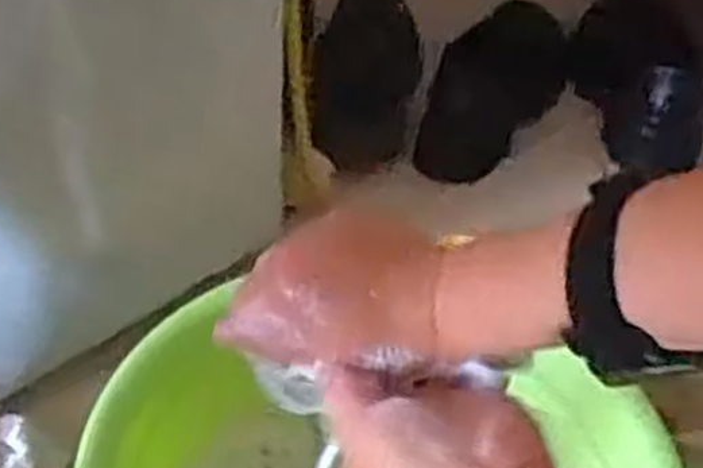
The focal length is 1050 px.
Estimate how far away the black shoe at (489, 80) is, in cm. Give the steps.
Opposite edges: (554, 16), (415, 170)
Actual span across the view ≈ 21.1 cm
Apparent span = sqrt((554 - 415)^2 + (170 - 16)^2) = 207 px
Distance from the camera = focal length * actual span / apparent span = 1050 * 21.1 / 207 = 107.0 cm
